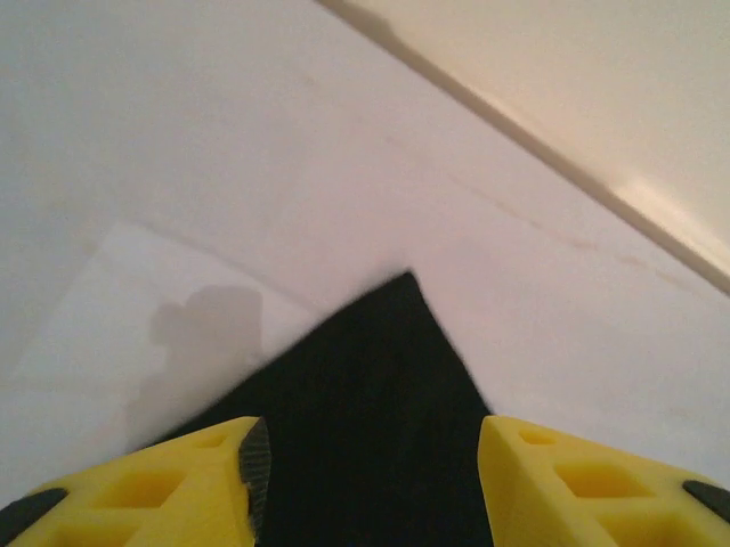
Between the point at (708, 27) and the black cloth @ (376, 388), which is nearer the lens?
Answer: black cloth @ (376, 388)
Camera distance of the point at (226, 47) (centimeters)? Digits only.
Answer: 15.7
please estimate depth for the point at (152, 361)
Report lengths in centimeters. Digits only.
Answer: 13.9
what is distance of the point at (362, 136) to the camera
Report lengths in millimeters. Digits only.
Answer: 169
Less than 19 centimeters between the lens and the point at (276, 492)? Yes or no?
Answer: yes
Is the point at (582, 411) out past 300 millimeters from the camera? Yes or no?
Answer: no
